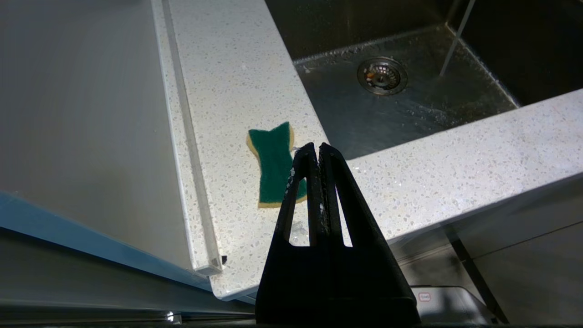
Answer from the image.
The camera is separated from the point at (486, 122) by 0.368 meters.
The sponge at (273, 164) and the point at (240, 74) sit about 0.151 meters from each other.
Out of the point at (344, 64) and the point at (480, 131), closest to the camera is the point at (480, 131).
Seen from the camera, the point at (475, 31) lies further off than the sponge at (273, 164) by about 0.367 meters.
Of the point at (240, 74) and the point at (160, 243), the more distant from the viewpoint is the point at (240, 74).
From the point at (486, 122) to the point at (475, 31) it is 0.473 meters.
